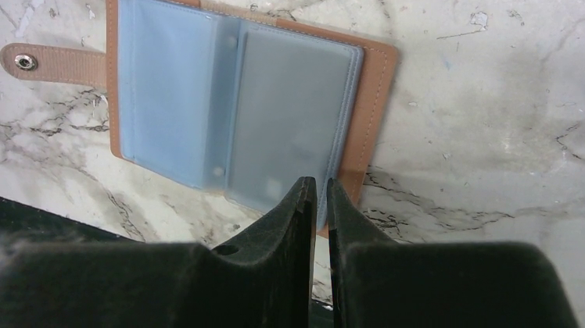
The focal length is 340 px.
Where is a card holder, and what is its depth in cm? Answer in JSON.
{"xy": [237, 86], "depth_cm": 17.0}
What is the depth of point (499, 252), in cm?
3.3
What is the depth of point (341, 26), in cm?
15.4
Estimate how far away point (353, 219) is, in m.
0.094
